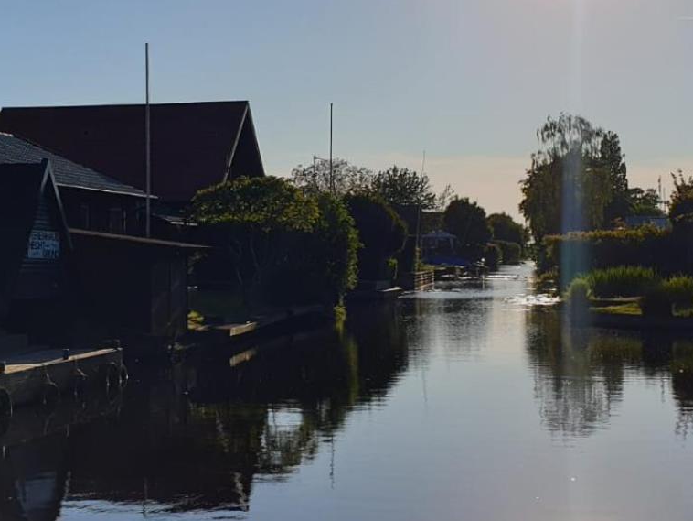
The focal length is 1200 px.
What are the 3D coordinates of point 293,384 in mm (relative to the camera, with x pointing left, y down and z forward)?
(1400, 3251, 31623)

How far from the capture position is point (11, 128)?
6592cm

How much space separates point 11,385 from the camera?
26.3 m

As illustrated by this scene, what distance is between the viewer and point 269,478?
19.2m

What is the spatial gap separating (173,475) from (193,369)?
15888 mm

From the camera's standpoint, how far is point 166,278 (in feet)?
125

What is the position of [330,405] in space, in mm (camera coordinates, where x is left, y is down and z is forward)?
(381, 3327, 27700)

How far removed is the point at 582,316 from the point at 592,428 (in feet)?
95.1

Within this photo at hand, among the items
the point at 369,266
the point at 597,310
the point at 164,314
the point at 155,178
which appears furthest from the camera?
the point at 369,266

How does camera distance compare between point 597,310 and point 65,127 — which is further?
point 65,127

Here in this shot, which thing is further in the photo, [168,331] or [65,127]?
[65,127]

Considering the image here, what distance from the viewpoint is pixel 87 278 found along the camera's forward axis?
37274 millimetres

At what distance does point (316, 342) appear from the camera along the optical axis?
44.6m

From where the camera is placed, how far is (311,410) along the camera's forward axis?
88.0ft

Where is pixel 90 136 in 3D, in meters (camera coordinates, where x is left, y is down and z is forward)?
(13.95, -6.74, 64.48)

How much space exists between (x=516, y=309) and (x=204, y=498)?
44340mm

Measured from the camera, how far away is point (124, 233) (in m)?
50.2

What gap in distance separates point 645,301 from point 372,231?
30.0 metres

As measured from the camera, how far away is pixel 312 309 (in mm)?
56827

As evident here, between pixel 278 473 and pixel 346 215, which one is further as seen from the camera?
pixel 346 215

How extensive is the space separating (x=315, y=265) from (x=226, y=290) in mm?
4918

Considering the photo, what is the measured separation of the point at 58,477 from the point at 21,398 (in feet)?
26.6

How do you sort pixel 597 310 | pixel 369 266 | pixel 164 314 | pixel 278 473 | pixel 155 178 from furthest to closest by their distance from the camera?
pixel 369 266 > pixel 155 178 > pixel 597 310 > pixel 164 314 > pixel 278 473
